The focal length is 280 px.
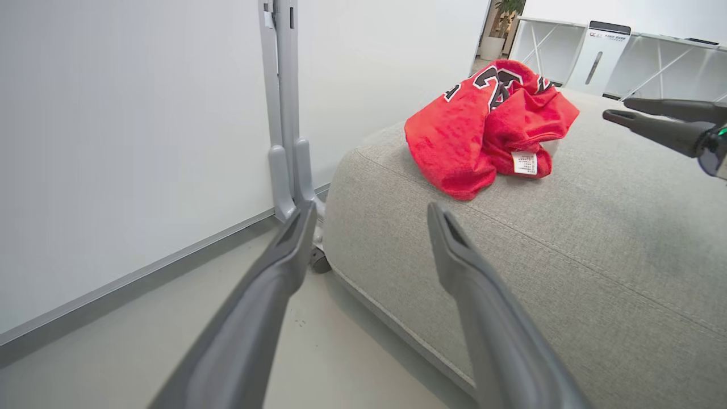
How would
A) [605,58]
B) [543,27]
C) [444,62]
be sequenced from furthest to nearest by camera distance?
1. [543,27]
2. [605,58]
3. [444,62]

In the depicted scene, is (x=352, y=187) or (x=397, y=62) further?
(x=397, y=62)

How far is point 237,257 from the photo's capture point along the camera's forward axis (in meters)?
0.632

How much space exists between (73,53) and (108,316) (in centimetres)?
43.8

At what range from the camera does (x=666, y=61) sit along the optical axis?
2541mm

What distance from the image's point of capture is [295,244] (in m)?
0.081

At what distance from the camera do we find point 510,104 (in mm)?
312

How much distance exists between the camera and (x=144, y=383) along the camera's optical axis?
0.403m

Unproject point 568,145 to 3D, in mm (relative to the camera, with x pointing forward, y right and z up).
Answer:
(407, 303, 76)

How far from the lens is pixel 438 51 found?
3.099ft

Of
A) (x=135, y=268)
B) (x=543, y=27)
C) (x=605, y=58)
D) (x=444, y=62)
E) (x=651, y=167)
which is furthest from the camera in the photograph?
(x=543, y=27)

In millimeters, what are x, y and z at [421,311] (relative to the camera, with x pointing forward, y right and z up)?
(367, 76, -151)

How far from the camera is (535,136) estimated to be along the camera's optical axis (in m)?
0.299

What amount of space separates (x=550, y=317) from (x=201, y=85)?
1.839 ft

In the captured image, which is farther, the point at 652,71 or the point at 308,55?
the point at 652,71

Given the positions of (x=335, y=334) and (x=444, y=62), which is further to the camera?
(x=444, y=62)

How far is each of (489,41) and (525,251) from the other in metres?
5.124

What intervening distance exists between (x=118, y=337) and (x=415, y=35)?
0.982 meters

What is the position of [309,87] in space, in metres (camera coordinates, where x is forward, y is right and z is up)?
(0.613, -0.119, 0.239)

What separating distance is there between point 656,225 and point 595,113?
0.461 metres

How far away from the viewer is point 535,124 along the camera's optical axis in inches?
12.86

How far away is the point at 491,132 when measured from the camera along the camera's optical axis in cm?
31.4

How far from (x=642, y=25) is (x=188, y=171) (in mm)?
3960
